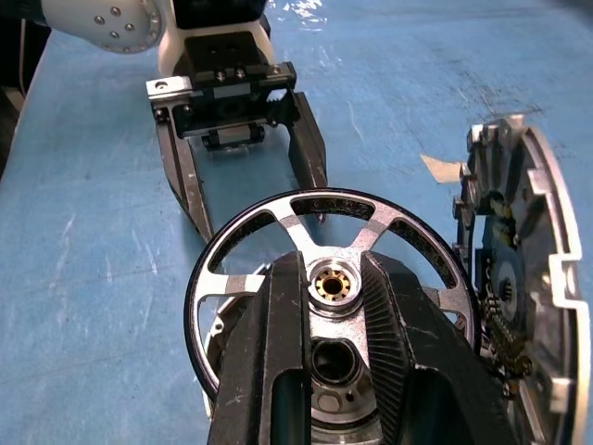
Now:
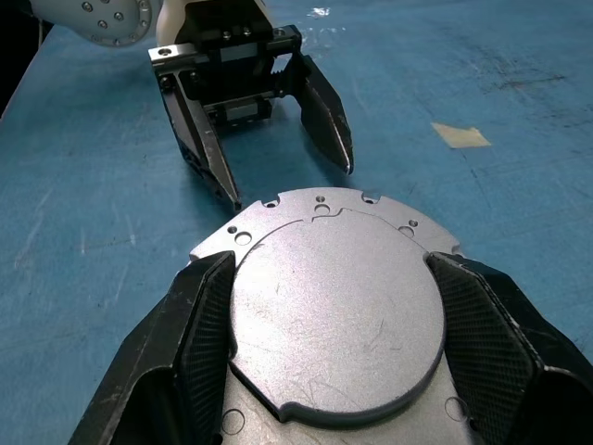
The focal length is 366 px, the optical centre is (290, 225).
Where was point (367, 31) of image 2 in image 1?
[364, 50]
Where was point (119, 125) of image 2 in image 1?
[131, 148]
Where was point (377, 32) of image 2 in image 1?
[373, 52]
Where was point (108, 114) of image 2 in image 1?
[120, 135]
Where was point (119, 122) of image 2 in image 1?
[131, 145]
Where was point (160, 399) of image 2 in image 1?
on the gripper
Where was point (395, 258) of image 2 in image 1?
hidden
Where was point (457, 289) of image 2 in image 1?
on the gripper
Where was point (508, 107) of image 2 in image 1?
hidden
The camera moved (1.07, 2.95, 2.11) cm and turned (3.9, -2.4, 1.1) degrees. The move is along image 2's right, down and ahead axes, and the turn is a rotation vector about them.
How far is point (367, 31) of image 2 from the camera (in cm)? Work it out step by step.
In image 1: (364, 50)
Lens distortion: small
With the camera's turn undone = (364, 50) rotated by (-3.9, 2.4, -1.1) degrees = (375, 77)
Shift in y = 77 - 31 = 46 px
Pixels from centre = 77 - 225 = -148 px
Depth = (focal length * move down - pixels from centre * move ahead) / shift = (366 * 2.95 - (-148) * 2.11) / 46 = (1079.7 - (-312.28)) / 46 = 1391.98 / 46 = 30.3 cm
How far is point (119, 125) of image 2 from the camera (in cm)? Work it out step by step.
In image 1: (131, 148)
Lens distortion: small
With the camera's turn undone = (131, 148) rotated by (-3.9, 2.4, -1.1) degrees = (149, 178)
Shift in y = 178 - 125 = 53 px
Pixels from centre = 178 - 225 = -47 px
Depth = (focal length * move down - pixels from centre * move ahead) / shift = (366 * 2.95 - (-47) * 2.11) / 53 = (1079.7 - (-99.17)) / 53 = 1178.87 / 53 = 22.2 cm
